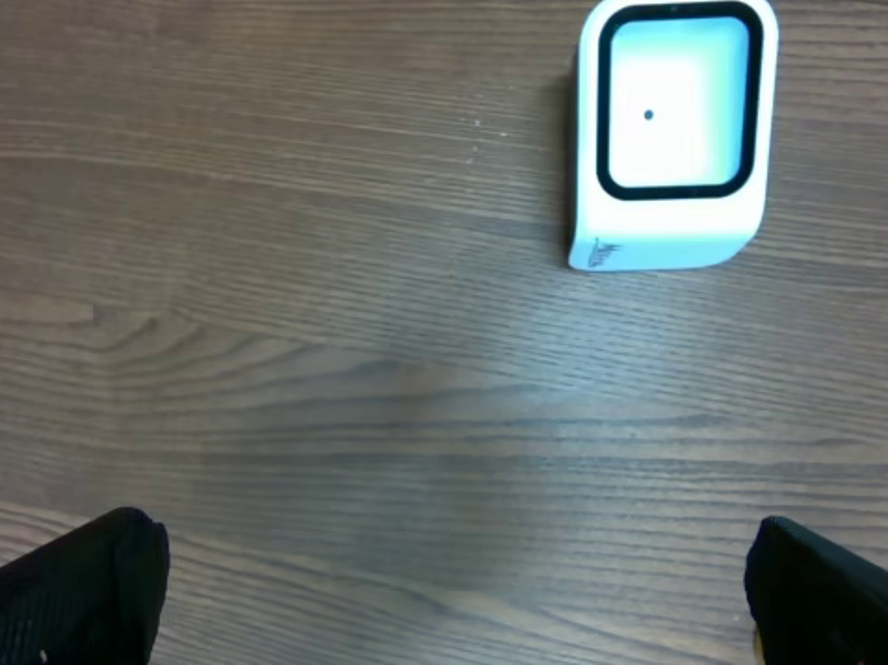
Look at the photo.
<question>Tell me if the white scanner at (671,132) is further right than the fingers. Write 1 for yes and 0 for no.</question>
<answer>1</answer>
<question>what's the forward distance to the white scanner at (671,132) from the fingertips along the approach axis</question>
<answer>roughly 21.7 centimetres</answer>
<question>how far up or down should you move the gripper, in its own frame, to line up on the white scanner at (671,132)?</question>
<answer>3.3 centimetres up</answer>
